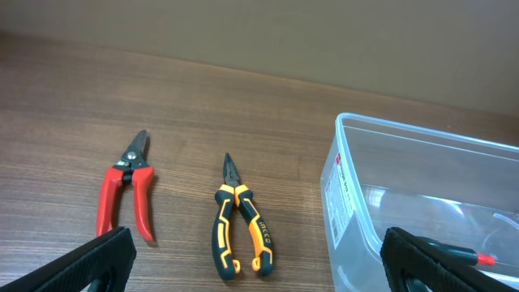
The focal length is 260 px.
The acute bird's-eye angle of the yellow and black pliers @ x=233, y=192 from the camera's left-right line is 74 deg.
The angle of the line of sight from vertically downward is 52 deg.
